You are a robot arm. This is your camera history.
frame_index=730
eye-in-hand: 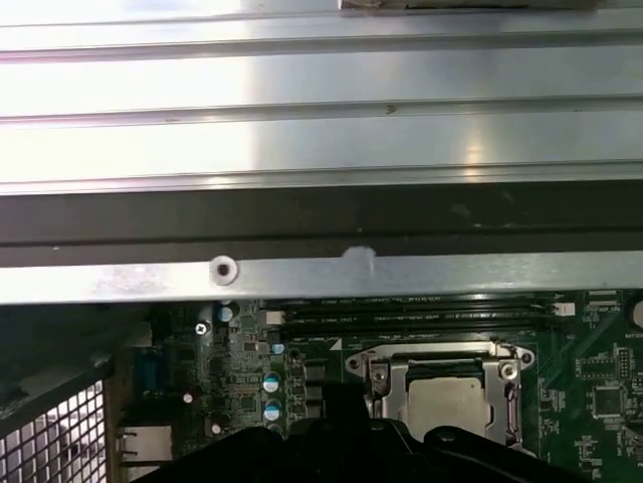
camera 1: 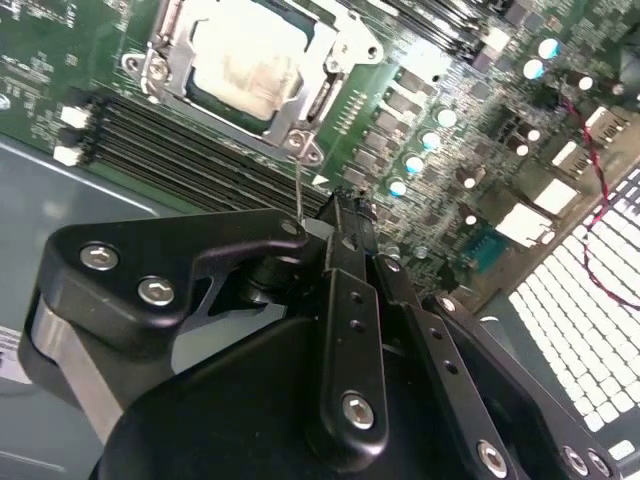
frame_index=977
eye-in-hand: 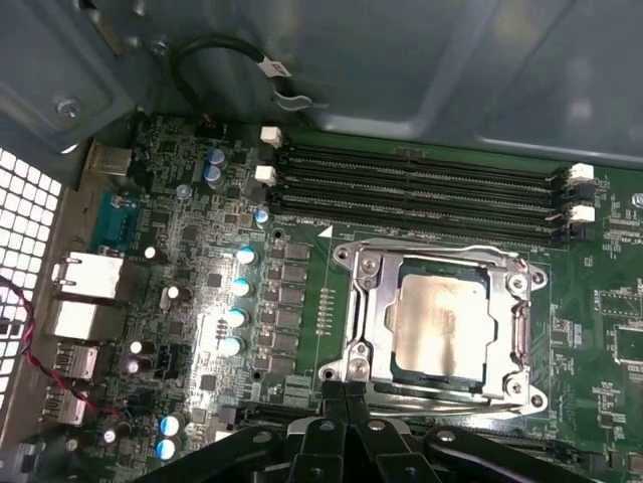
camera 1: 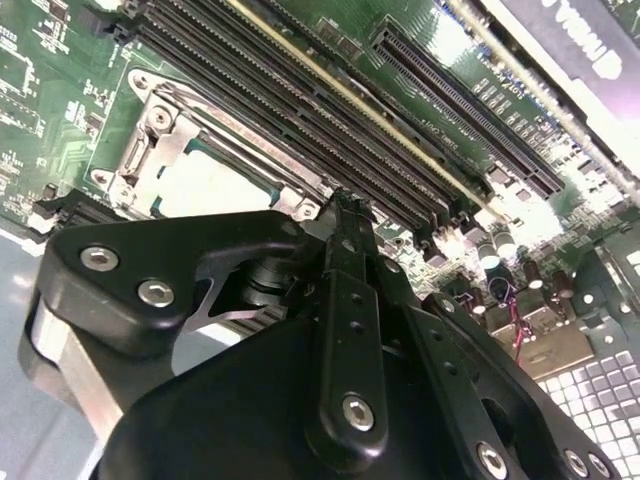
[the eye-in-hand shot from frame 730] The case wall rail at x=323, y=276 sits 2.6 inches from the camera.
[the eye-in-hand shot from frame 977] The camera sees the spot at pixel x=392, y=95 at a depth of 6.9 inches.
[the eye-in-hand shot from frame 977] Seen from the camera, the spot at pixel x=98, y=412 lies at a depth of 6.6 inches.
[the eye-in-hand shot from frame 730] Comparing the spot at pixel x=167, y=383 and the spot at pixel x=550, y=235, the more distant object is the spot at pixel x=167, y=383.
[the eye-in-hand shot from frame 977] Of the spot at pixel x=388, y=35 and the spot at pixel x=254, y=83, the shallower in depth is the spot at pixel x=388, y=35.
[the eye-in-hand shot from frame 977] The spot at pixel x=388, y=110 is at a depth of 7.4 inches.
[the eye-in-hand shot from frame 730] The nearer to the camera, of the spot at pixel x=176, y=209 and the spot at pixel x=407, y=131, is the spot at pixel x=176, y=209.
